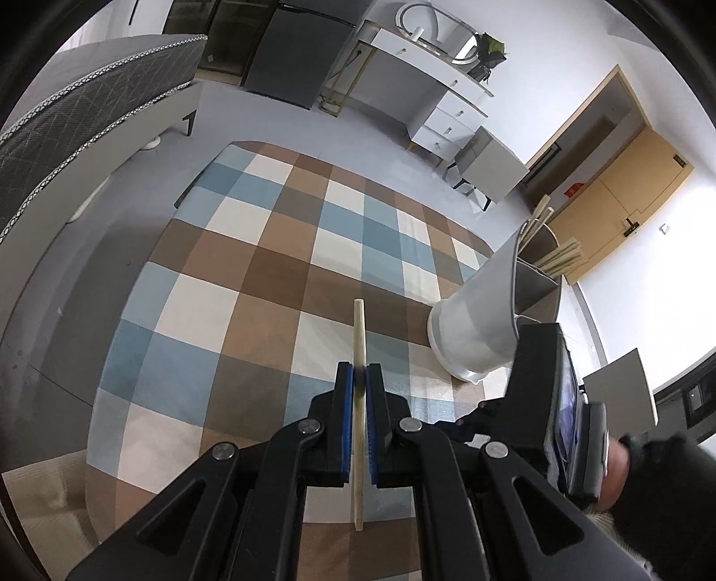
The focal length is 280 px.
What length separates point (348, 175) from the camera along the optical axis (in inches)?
17.40

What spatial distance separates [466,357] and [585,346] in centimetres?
220.9

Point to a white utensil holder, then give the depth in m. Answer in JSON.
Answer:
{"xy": [475, 322], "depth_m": 0.257}

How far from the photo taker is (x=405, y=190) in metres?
1.33

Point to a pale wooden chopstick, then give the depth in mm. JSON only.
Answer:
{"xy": [359, 331], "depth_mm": 130}

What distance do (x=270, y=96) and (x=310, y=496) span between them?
192.3cm

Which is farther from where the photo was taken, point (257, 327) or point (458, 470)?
point (257, 327)

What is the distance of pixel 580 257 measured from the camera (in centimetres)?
23.9

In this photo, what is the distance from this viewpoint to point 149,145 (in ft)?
2.19

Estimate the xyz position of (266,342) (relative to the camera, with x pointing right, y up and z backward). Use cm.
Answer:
(-8.0, -3.2, -23.1)

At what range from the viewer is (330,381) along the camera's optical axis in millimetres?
240

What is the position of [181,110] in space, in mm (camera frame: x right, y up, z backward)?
(-608, 674, -628)

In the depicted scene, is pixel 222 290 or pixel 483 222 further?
pixel 483 222

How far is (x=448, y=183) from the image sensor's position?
5.589 ft

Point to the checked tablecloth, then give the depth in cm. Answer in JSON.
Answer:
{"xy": [251, 250], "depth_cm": 27.1}

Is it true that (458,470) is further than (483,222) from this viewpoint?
No

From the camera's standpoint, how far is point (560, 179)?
2845 mm

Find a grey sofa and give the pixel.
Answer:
(67, 121)

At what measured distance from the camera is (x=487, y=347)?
253 millimetres

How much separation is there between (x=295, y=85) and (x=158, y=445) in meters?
1.83

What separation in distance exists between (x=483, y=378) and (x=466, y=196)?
1776 millimetres
